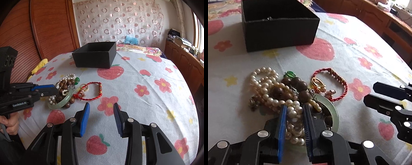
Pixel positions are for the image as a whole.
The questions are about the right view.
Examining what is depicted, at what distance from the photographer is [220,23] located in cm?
24.0

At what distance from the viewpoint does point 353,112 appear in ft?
0.58

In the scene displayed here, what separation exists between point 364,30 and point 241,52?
37.1cm

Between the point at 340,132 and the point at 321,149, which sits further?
the point at 340,132

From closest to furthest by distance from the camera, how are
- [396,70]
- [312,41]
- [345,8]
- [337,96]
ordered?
[337,96], [312,41], [396,70], [345,8]

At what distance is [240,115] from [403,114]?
0.596 ft

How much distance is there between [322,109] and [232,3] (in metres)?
1.33

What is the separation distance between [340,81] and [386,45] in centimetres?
27.3

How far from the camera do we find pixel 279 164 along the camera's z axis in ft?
0.37

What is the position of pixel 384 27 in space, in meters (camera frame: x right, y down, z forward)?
(0.767, -0.538, 1.118)

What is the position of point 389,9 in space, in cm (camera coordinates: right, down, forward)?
(89.8, -77.5, 110.9)

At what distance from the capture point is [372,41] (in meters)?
0.35

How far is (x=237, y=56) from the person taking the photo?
0.19 metres

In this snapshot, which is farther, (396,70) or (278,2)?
(396,70)

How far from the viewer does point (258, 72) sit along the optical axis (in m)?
0.17

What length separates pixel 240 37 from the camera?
0.22m

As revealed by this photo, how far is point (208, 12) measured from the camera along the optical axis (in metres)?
0.79
